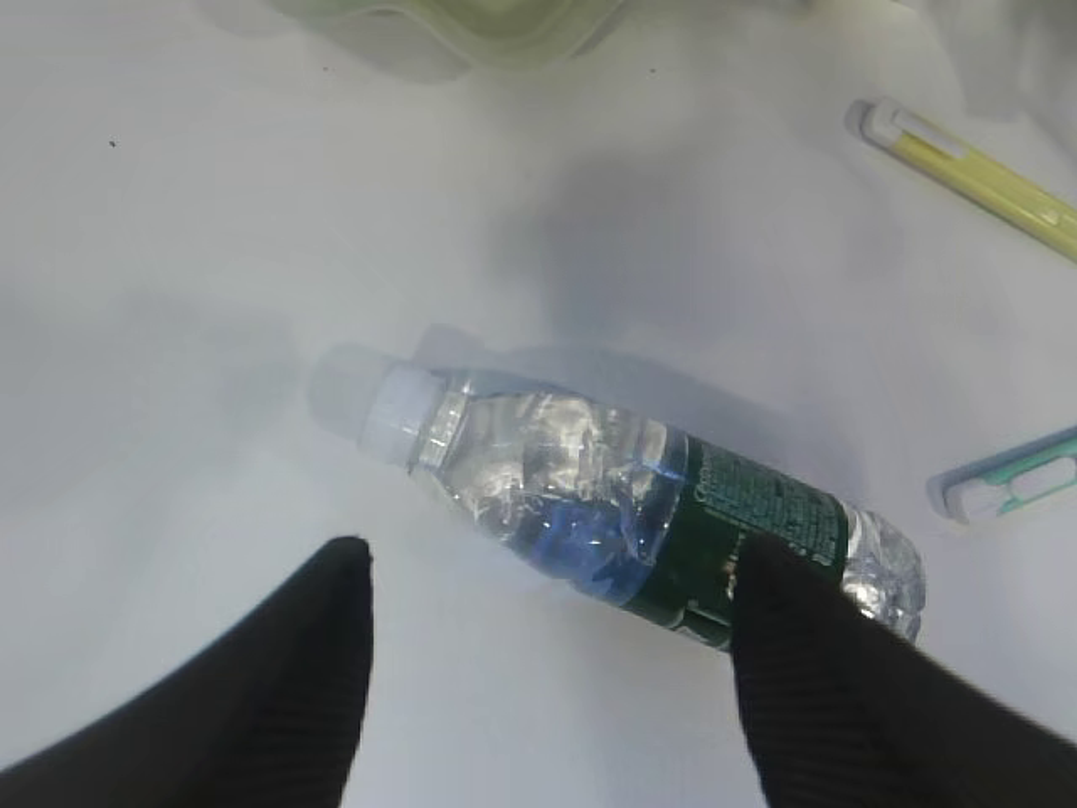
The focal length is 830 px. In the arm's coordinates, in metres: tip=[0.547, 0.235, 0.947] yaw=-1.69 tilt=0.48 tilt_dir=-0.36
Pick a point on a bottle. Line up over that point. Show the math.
Bottle: at (618, 504)
Where the gripper would land: (494, 521)
Error right in the image ~ 0.036 m
Error up in the image ~ 0.006 m
Image right, in the arm's axes = (cos(yaw), sin(yaw)) = (cos(-1.69), sin(-1.69)) = (-0.119, -0.993)
Image up, in the arm's axes = (-sin(yaw), cos(yaw)) = (0.993, -0.119)
Move = error right * image right + error up * image up = 0.036 * (-0.119, -0.993) + 0.006 * (0.993, -0.119) = (0.002, -0.036) m
Goal = tip + move = (0.547, 0.235) + (0.002, -0.036) = (0.549, 0.199) m
Length of the move = sqrt(0.002**2 + (-0.036)**2) = 0.036 m
Lined up before the move (within 0.02 m)? 0.036 >= 0.02, so no
